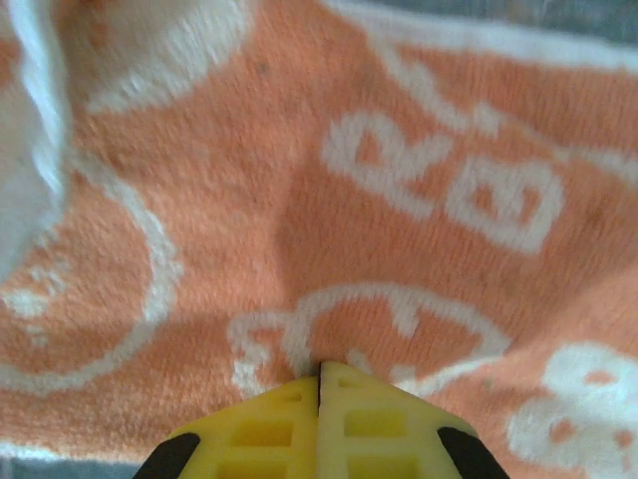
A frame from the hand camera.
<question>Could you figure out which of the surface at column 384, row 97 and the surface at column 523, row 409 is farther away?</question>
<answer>the surface at column 523, row 409</answer>
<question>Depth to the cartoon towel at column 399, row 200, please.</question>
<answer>roughly 92 mm</answer>
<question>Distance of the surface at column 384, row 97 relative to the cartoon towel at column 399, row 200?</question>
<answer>roughly 23 mm</answer>
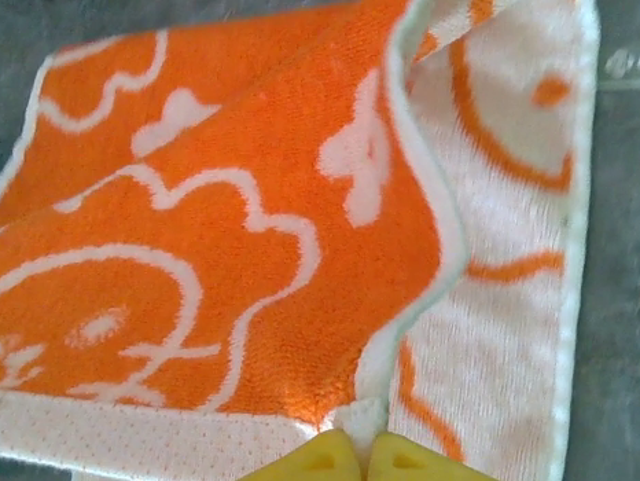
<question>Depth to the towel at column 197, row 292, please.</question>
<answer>roughly 184 mm</answer>
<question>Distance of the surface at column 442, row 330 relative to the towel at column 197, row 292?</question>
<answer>roughly 87 mm</answer>
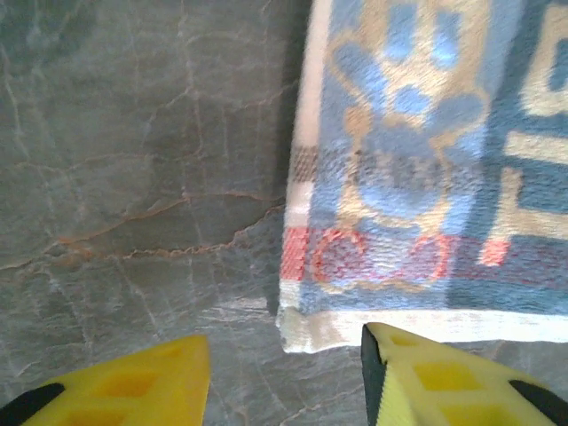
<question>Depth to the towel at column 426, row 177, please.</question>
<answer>roughly 114 mm</answer>
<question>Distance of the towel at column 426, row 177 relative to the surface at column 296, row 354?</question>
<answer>roughly 76 mm</answer>
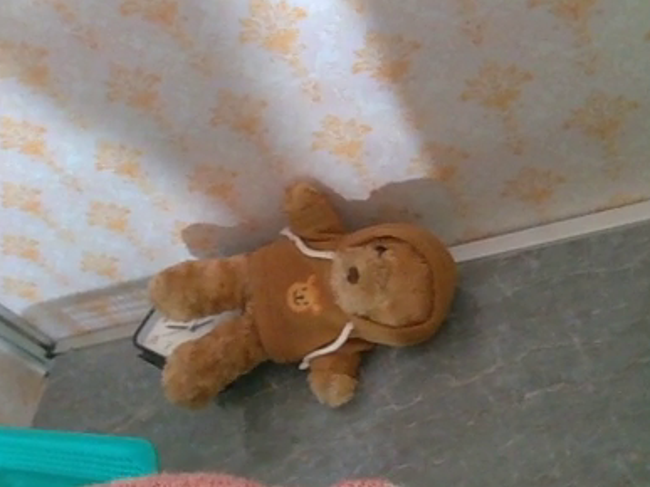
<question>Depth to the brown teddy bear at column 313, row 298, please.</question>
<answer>roughly 622 mm</answer>
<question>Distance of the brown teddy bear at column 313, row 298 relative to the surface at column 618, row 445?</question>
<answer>roughly 288 mm</answer>
